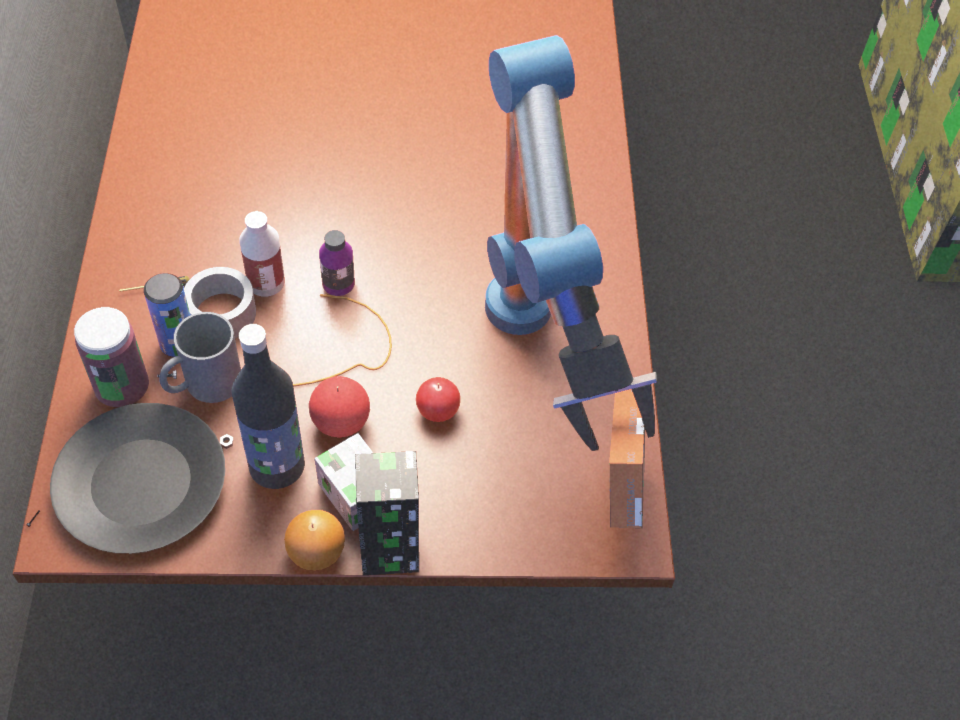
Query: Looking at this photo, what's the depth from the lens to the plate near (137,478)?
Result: 166 cm
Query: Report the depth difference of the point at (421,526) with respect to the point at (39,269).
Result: -90 cm
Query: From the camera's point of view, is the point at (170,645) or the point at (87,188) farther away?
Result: The point at (87,188)
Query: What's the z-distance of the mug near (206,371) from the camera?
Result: 167 cm
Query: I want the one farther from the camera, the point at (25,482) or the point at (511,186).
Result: The point at (25,482)
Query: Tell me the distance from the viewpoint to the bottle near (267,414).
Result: 151 cm
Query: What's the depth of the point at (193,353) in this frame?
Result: 175 cm
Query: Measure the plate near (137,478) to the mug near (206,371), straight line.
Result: 17 cm
